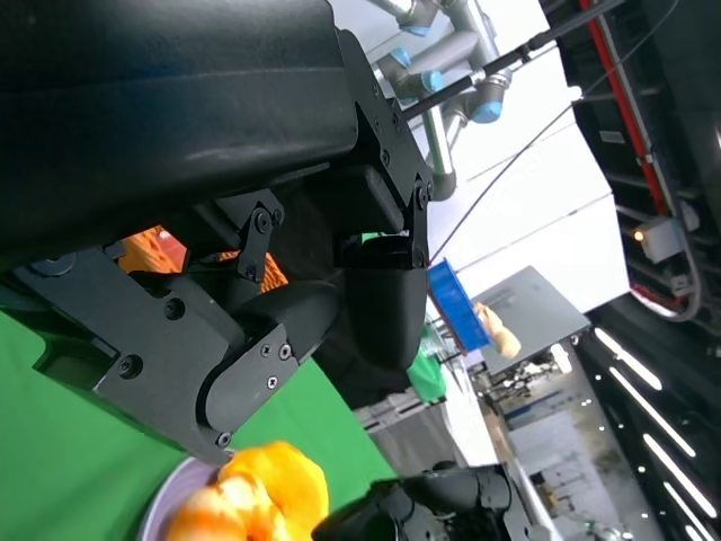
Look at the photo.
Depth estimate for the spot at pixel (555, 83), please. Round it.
2.0 meters
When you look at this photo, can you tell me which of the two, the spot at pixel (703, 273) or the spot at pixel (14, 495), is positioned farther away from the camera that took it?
the spot at pixel (703, 273)
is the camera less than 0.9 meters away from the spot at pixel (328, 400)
yep
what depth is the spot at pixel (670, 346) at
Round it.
4.7 meters
